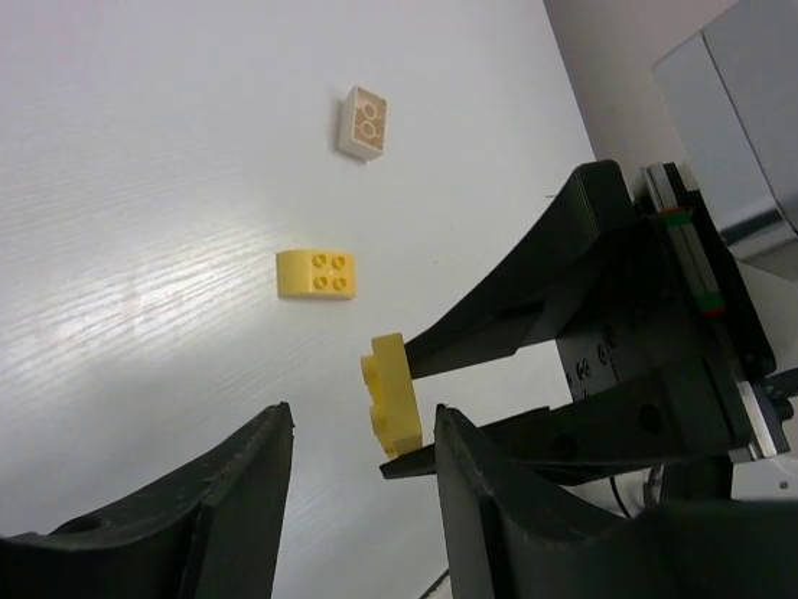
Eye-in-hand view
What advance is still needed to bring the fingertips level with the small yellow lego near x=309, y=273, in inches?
Around 9 in to go.
